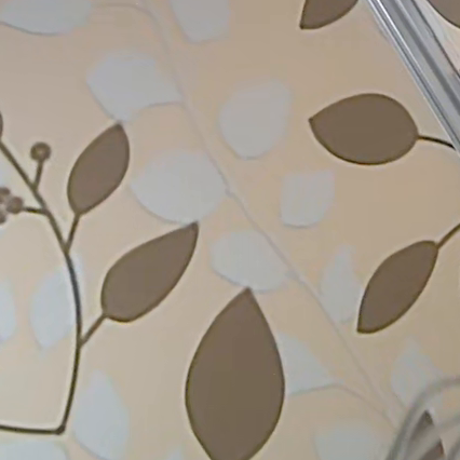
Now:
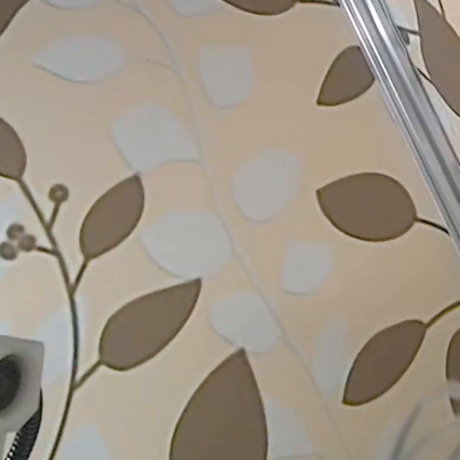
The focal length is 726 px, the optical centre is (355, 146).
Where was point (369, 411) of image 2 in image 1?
[386, 337]
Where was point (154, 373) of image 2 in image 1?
[160, 321]
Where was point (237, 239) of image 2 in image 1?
[230, 177]
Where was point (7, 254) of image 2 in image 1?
out of view
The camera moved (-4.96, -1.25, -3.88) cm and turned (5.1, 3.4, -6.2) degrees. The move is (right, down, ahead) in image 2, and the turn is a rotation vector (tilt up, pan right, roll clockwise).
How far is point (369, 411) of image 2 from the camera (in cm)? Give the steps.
In image 1: (386, 337)
Lens distortion: small, but non-square pixels can throw off triangulation
Depth by eye ≈ 75.9 cm
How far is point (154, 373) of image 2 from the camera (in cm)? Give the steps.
In image 1: (160, 321)
Lens distortion: small, but non-square pixels can throw off triangulation
Depth by eye ≈ 69.2 cm
